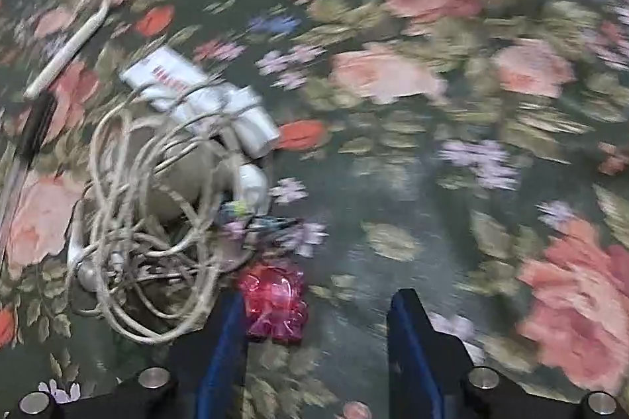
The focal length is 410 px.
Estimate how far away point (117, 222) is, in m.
0.12
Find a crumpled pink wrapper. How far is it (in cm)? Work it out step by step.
Pixel: (274, 302)
Endpoints: (274, 265), (274, 340)
Size in the image = 340 − 265 = 75 px
Physical size ≈ 2.4 cm
Distance = focal length × physical size ÷ size in the image = 410 × 2.4 ÷ 75 = 13.1 cm
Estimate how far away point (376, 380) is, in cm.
11.2
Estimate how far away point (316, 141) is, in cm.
15.6
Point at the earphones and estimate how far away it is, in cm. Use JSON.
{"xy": [153, 220], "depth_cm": 13.7}
